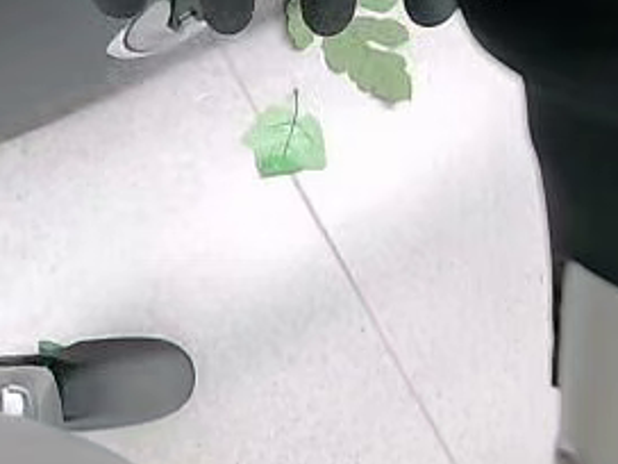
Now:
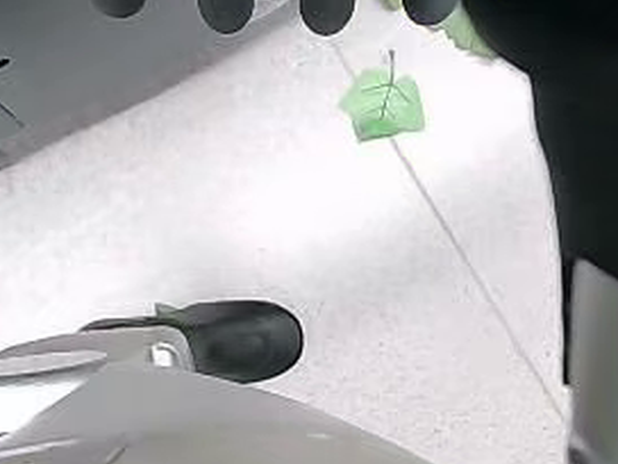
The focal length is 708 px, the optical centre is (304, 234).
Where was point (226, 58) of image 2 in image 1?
[126, 88]
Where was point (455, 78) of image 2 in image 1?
[357, 119]
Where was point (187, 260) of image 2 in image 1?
[75, 294]
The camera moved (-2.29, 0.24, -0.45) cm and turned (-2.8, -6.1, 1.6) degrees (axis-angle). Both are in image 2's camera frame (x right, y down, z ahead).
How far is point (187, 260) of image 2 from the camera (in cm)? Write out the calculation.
Match in image 1: (75, 294)
Lens distortion: small
Without the rotation = (75, 294) rotated by (2.8, 6.1, -1.6) degrees = (158, 263)
Parallax in x = 158 - 187 = -29 px
Pixels from centre = 158 - 304 = -146 px
Depth = (focal length * move right - pixels from centre * move ahead) / parallax = (708 * (-2.29) - (-146) * (-0.45)) / (-29) = (-1621.32 - 65.7) / (-29) = -1687.02 / (-29) = 58.2 cm
